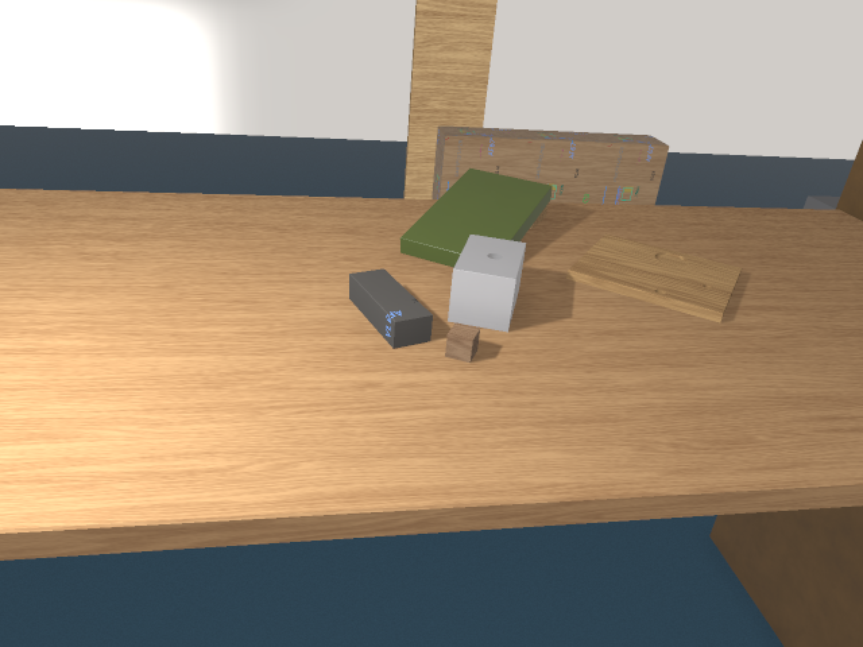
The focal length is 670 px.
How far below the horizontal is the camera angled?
29°
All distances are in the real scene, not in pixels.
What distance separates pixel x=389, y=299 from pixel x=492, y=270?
12.2 cm
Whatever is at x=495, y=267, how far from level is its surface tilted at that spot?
0°
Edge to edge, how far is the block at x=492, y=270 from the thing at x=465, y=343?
5.0 cm
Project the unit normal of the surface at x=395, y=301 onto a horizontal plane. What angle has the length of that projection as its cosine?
90°
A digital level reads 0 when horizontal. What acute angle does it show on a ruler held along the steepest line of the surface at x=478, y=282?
90°
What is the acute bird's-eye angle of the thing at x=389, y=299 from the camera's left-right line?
62°
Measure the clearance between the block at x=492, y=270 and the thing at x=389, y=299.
4.1 cm
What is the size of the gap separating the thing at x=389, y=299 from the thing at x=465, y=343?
2.4 cm
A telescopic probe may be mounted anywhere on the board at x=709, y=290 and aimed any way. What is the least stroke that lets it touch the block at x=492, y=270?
8.7 cm
